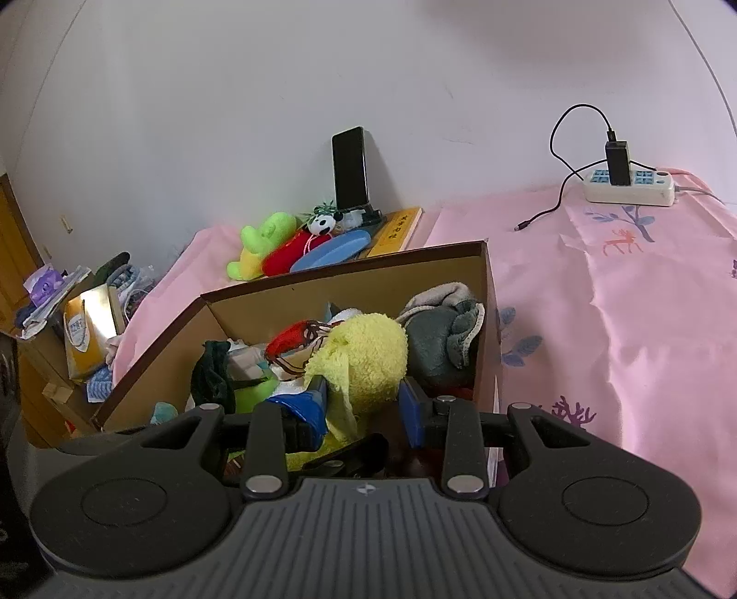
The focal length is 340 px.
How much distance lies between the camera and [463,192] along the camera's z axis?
63.1cm

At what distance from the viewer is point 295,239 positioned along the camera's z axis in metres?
0.660

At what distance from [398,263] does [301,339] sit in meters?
0.103

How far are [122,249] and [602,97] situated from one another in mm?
1541

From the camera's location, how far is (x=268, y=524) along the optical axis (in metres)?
0.045

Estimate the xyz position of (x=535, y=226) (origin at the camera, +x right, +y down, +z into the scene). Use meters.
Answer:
(0.247, -0.110, 0.462)

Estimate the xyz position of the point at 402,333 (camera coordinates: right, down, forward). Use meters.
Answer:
(0.017, 0.017, 0.173)

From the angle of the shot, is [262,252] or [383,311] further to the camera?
[262,252]

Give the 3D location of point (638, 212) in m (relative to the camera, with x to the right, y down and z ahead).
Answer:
(0.406, -0.132, 0.388)

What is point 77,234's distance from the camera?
1.172 m

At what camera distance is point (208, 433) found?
7.1cm

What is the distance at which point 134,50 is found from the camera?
59.8 cm

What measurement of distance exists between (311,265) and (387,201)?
0.244 metres

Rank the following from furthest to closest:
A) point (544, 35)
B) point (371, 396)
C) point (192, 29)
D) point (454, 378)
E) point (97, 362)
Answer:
point (97, 362)
point (192, 29)
point (544, 35)
point (454, 378)
point (371, 396)

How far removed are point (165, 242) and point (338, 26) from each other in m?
0.841

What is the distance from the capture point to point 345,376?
13.7 cm

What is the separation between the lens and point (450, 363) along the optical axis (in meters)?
0.172

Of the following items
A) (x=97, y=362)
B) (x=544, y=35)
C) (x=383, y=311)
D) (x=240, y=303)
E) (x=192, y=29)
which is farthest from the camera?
(x=97, y=362)

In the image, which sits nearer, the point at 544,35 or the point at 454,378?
the point at 454,378

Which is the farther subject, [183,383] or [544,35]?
[544,35]

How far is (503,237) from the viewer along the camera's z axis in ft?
1.547

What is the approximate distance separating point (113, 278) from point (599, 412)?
1.091m

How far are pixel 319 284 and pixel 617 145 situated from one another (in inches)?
18.96
